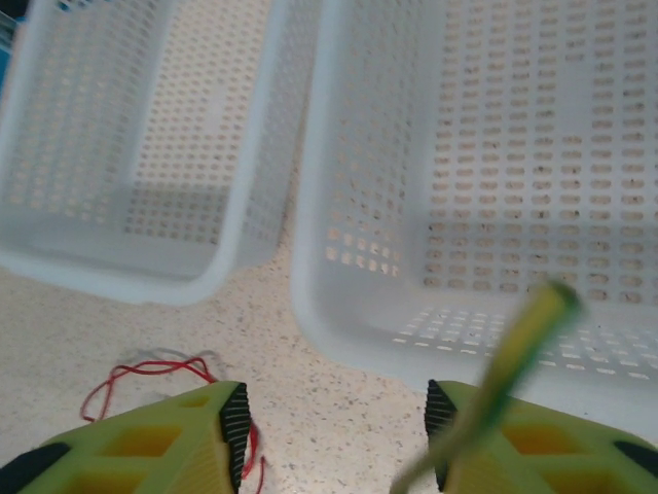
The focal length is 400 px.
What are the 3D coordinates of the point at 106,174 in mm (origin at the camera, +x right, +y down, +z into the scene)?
(-217, -74, 387)

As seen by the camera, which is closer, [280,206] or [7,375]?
[280,206]

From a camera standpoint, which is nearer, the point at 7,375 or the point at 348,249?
the point at 348,249

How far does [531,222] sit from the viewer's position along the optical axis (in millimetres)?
251

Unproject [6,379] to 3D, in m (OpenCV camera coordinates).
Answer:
(-0.358, 0.141, 0.440)

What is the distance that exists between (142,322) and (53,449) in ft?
1.115

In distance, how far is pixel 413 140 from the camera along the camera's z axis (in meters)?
0.280

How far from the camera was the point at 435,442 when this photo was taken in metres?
0.090

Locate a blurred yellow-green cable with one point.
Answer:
(514, 364)

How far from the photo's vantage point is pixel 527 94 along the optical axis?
0.867ft

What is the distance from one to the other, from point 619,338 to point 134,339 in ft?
1.230

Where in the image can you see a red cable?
[155,369]

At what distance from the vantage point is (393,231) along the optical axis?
262 millimetres

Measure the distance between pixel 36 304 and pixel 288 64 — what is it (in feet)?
1.304

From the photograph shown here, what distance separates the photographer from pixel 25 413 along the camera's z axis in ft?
1.372

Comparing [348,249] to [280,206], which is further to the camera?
[280,206]

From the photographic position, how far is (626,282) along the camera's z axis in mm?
227

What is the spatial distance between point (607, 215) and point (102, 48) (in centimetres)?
43.9

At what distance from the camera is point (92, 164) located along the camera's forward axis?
0.376 metres
